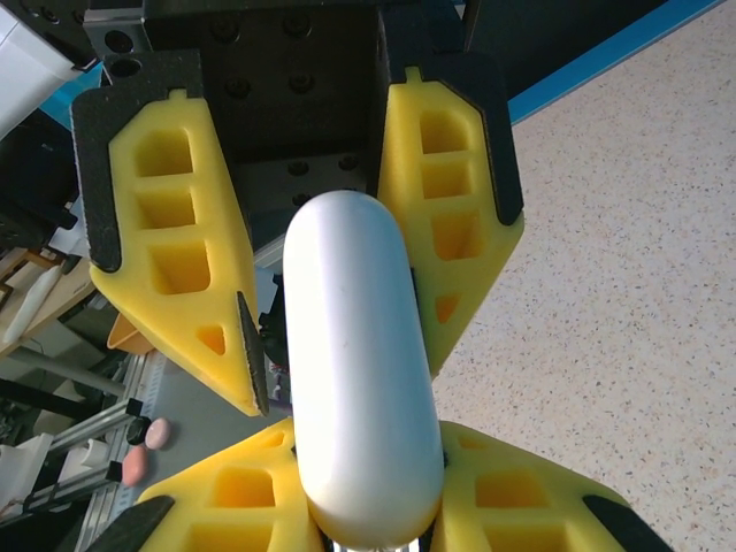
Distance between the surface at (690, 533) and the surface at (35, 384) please Approx. 135.9in
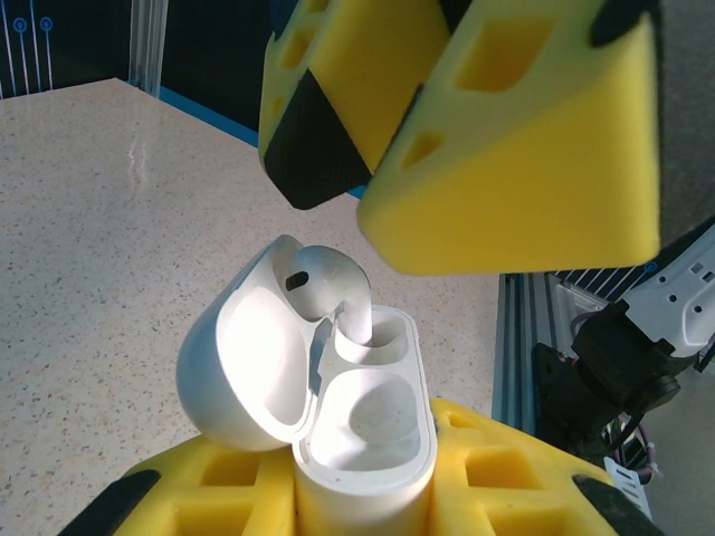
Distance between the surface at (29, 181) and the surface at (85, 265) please Approx. 5.7in
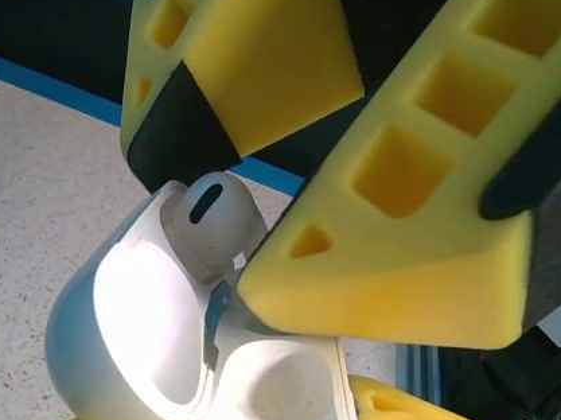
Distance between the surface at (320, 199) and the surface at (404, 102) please Approx. 0.6in
